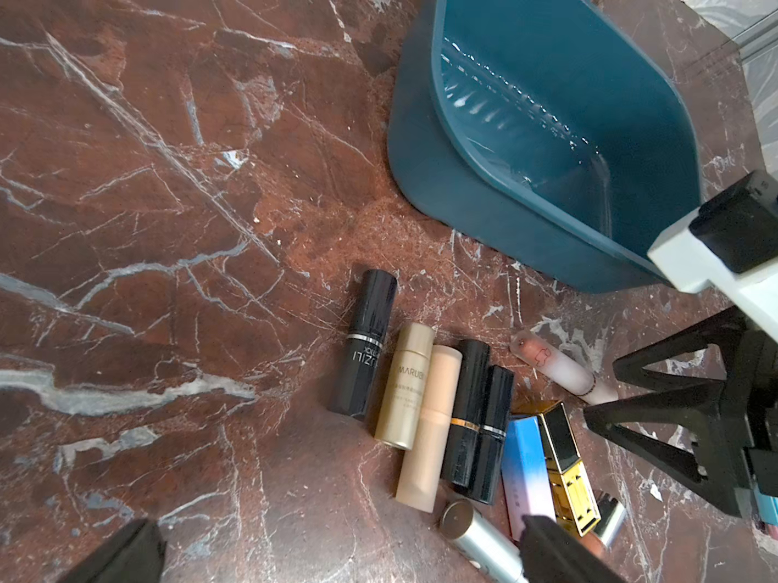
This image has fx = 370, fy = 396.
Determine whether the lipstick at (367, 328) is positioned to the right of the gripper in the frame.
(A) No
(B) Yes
B
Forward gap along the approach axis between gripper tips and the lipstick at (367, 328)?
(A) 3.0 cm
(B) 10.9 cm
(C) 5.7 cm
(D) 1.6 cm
B
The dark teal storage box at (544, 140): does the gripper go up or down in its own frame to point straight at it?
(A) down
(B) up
B
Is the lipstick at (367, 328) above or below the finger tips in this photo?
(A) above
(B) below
A
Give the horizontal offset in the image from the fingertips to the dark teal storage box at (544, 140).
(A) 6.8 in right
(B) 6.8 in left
A
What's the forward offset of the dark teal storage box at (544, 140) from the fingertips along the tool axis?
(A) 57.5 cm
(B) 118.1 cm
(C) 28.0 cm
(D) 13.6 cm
C
